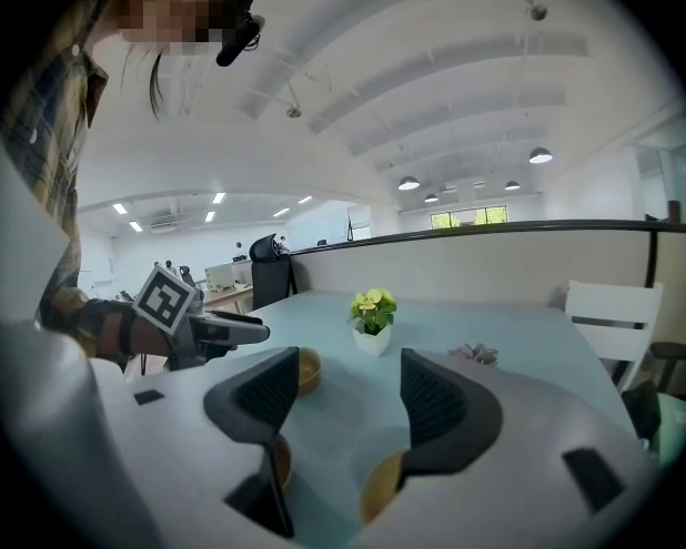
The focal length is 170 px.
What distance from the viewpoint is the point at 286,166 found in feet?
10.016

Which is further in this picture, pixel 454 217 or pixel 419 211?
pixel 419 211

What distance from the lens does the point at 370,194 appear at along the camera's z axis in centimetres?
494.1

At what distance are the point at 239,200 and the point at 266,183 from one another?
7.496 ft

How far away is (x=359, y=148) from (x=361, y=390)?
16.602 feet

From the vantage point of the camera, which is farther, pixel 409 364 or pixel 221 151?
pixel 221 151

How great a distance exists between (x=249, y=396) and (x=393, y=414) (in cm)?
26.1

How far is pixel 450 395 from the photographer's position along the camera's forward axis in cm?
4.9

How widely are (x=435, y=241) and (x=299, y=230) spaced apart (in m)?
5.649

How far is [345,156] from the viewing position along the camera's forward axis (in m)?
4.022

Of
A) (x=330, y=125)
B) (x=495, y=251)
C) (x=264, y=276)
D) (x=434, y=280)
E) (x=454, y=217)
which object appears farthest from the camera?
(x=454, y=217)

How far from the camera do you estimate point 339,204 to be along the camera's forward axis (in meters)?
5.291

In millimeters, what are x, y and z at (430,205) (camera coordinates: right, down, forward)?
(3026, -2389, 5136)

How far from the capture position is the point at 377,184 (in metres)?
5.122

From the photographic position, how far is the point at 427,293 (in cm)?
59.8

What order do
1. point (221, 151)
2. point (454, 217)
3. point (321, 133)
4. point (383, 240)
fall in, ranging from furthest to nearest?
1. point (454, 217)
2. point (321, 133)
3. point (221, 151)
4. point (383, 240)

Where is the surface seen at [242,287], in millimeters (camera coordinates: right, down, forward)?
(-1006, 138, 1541)

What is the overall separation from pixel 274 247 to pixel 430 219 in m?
5.646

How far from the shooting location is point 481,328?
352mm

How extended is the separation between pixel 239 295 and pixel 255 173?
255.9 cm

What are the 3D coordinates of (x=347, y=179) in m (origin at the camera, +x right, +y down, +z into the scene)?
(0.126, -2.648, 4.240)

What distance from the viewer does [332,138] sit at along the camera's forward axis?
3.381 metres

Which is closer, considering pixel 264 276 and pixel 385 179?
pixel 264 276
